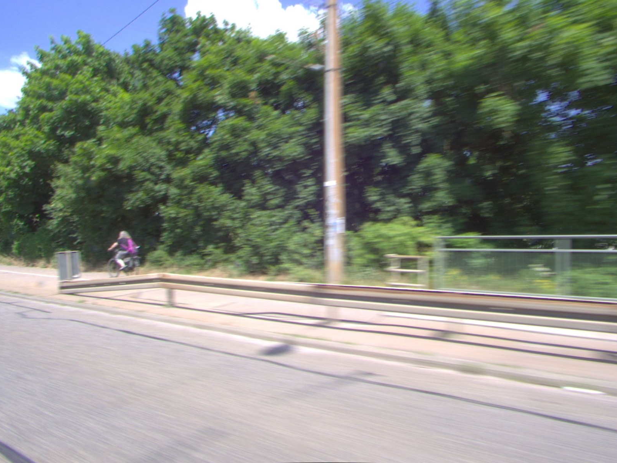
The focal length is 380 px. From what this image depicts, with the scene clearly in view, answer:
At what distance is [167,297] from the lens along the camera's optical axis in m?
9.79

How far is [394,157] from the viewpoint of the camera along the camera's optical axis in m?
11.1

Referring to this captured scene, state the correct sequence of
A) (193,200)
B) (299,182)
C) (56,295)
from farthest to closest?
1. (193,200)
2. (299,182)
3. (56,295)

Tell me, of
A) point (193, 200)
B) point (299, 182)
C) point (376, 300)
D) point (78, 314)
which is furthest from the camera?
point (193, 200)

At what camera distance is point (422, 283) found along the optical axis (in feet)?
29.1

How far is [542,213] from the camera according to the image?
11362 millimetres

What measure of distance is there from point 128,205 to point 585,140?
15226 millimetres

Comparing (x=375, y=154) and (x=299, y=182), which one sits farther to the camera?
(x=299, y=182)

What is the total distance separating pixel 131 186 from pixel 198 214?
363 centimetres

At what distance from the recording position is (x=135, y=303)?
9.04 metres

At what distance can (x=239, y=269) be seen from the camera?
12544 millimetres

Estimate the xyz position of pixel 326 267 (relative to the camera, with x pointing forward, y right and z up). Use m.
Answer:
(10.93, 0.51, -1.01)

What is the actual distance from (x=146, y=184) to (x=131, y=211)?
6.29ft

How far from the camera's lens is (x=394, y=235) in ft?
34.8

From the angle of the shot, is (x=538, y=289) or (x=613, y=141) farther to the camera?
(x=613, y=141)

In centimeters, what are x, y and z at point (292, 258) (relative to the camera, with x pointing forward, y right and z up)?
(1164, -47, -80)

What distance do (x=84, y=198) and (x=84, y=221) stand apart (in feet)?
9.95

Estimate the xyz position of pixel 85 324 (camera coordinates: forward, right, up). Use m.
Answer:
(7.41, -4.26, -1.71)

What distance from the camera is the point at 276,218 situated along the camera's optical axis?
12418 mm

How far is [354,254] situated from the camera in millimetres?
11306

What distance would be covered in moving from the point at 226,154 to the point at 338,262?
5626mm

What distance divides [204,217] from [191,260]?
1.84 m

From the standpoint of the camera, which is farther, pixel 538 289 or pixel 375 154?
pixel 375 154
